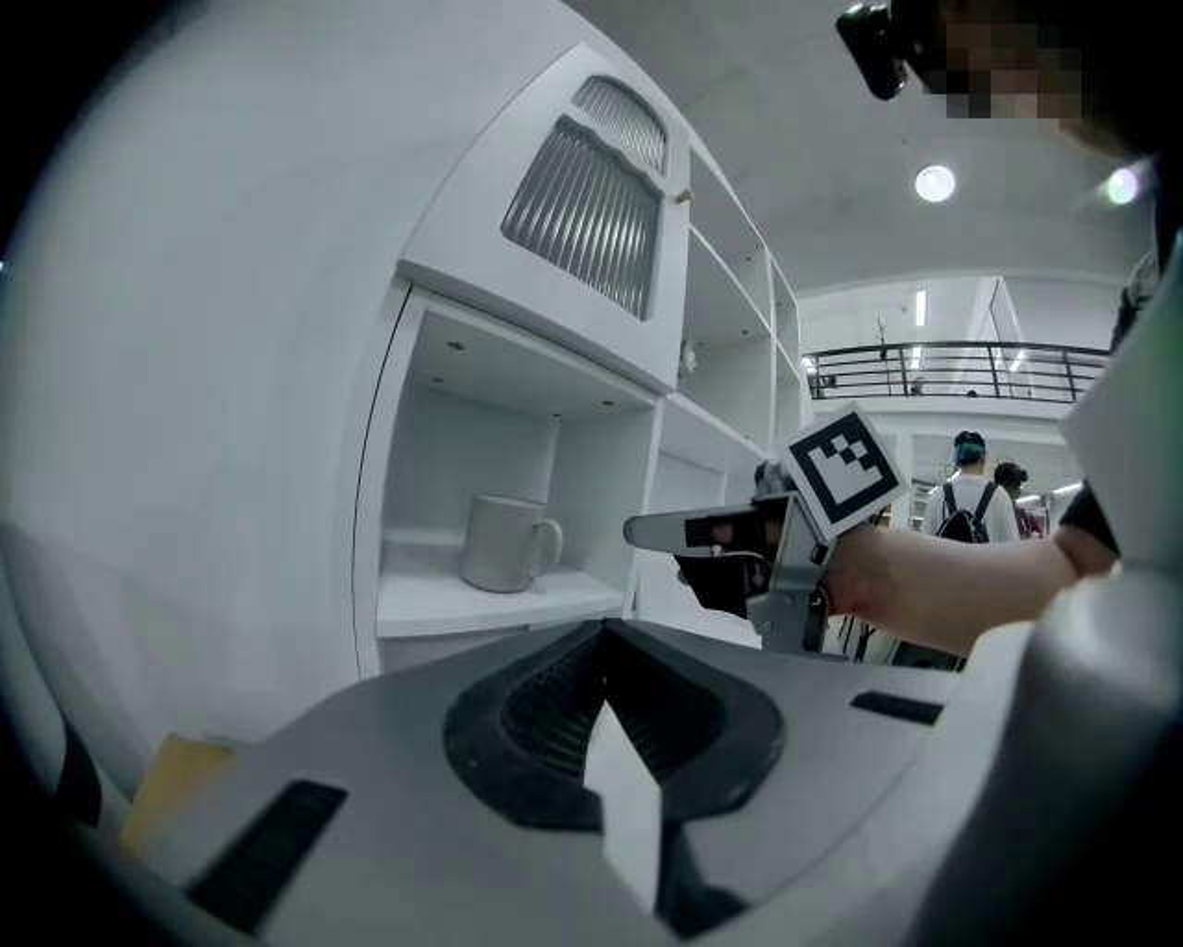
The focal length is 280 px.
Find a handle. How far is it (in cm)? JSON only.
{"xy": [544, 528], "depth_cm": 27.5}
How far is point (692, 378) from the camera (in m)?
0.745
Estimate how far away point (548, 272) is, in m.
0.205
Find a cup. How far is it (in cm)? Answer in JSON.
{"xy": [511, 544], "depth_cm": 25.9}
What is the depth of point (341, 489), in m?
0.144
